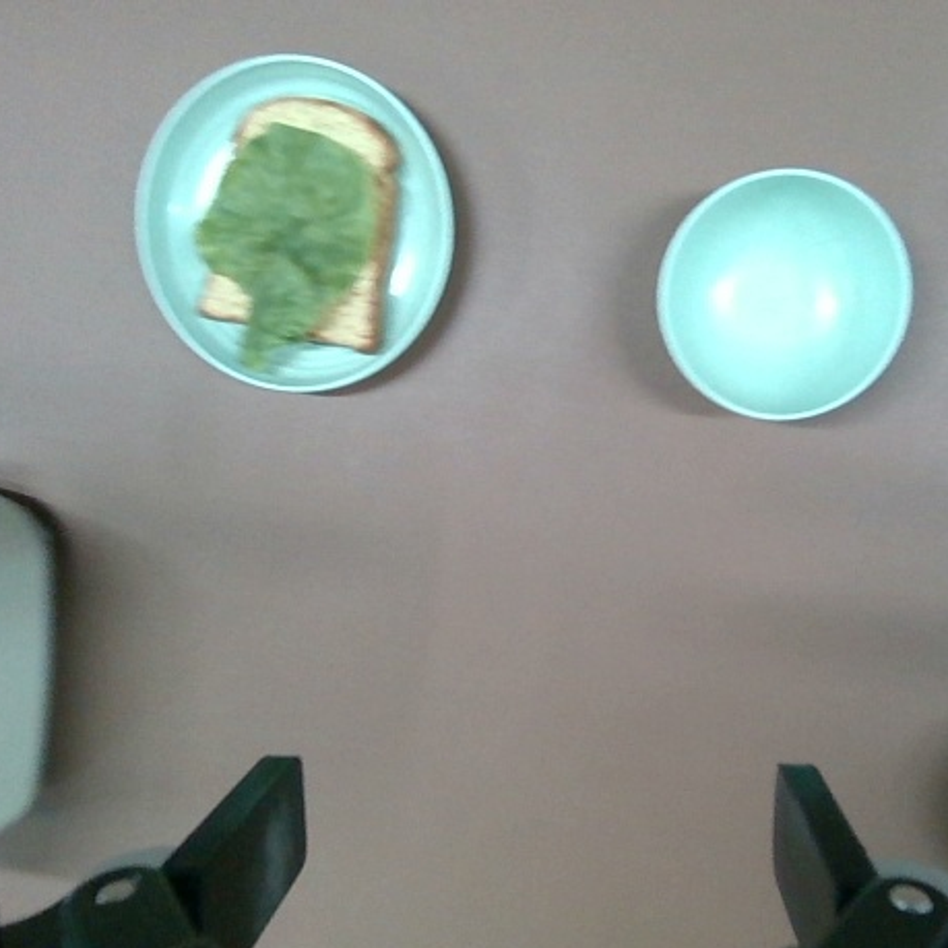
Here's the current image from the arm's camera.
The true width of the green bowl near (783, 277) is 5 inches.
